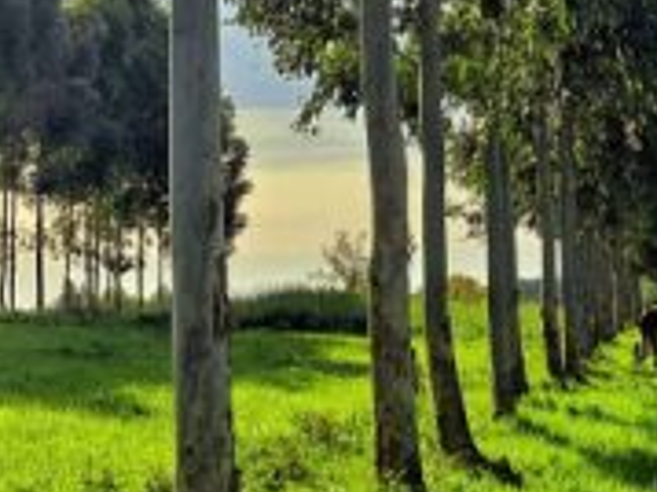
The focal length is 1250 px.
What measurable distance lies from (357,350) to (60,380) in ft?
55.7

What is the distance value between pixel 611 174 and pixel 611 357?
6789 mm

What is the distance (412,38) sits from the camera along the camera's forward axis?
2211 cm

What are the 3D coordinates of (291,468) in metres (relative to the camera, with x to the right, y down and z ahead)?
(-0.35, 2.41, 14.15)

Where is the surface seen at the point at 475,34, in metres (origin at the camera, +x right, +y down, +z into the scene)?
(2.68, -3.84, 22.35)

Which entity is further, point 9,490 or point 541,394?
point 541,394

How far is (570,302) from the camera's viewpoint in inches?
1165

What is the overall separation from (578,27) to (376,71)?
5433mm

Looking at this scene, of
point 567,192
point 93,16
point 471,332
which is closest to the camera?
point 567,192

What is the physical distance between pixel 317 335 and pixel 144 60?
25.4m

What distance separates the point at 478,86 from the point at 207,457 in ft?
50.4

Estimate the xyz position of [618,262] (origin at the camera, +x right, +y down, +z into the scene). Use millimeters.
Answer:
(14757, 882, 62348)

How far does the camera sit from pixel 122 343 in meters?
40.7

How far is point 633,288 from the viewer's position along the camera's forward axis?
249 feet

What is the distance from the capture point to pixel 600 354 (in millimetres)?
42931

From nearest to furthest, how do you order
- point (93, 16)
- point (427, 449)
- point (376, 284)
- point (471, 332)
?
1. point (376, 284)
2. point (427, 449)
3. point (471, 332)
4. point (93, 16)

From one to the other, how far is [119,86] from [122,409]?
48.2m

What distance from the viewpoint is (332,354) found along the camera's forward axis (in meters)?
39.3

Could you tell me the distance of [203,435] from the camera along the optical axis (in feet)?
28.6

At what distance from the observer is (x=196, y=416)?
8.70 m

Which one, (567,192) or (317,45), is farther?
(567,192)

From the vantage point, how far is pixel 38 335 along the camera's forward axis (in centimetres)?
4207

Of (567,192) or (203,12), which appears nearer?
(203,12)
